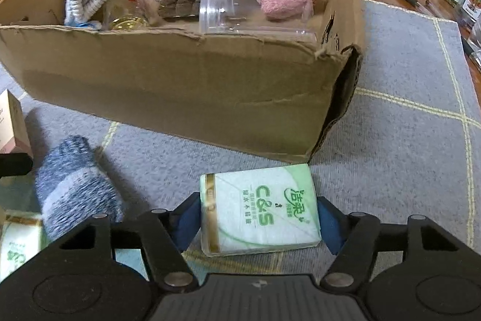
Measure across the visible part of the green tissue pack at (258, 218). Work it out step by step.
True size ≈ 4.2 cm
Opposite edges: (253, 169), (262, 252)
Apparent size = sqrt((262 - 253)^2 + (252 - 169)^2) = 83 px
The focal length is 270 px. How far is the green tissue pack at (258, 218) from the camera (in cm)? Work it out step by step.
Distance = focal length * true size / apparent size = 270 * 4.2 / 83 = 13.7 cm
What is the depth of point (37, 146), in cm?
18.5
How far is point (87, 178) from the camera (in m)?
0.134
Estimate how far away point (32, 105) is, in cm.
20.7
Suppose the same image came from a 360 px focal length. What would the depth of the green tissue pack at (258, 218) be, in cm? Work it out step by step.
Distance = focal length * true size / apparent size = 360 * 4.2 / 83 = 18.2 cm
